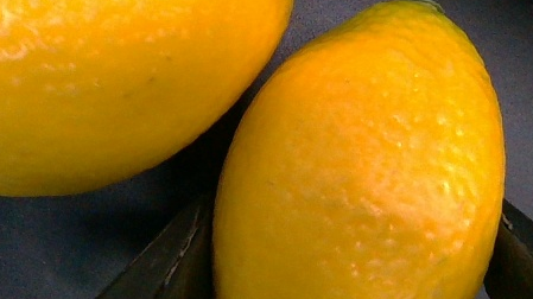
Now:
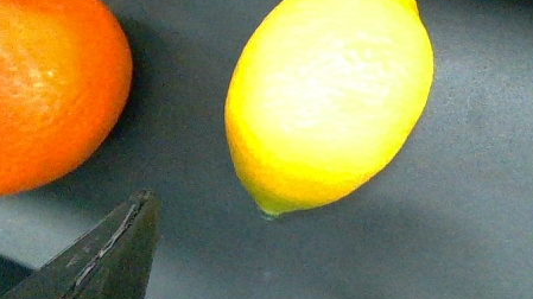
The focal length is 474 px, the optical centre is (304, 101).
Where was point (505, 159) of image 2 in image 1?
hidden
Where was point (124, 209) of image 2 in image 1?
on the gripper
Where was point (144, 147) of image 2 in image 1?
out of view
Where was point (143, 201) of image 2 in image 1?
on the gripper
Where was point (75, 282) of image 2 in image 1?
on the gripper
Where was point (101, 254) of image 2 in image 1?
on the gripper
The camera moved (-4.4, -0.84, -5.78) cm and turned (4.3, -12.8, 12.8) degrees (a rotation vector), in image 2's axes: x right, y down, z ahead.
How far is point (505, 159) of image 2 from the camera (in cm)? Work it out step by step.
Same point in image 1: hidden, so can't triangulate
Depth by eye ≈ 18.5 cm
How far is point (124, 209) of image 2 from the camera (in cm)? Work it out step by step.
Same point in image 1: it moves with the camera, so can't triangulate
Depth by eye ≈ 8.9 cm
